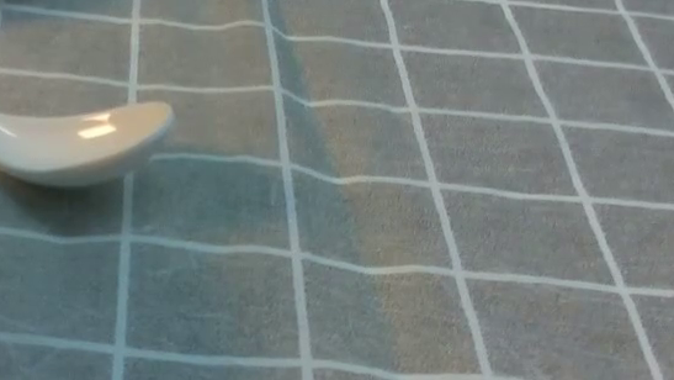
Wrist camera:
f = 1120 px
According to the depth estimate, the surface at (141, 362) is twenty-eight centimetres from the camera.
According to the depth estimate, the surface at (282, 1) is forty-two centimetres from the camera.
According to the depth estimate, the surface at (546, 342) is thirty-two centimetres from the camera.
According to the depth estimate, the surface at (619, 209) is thirty-seven centimetres from the camera.
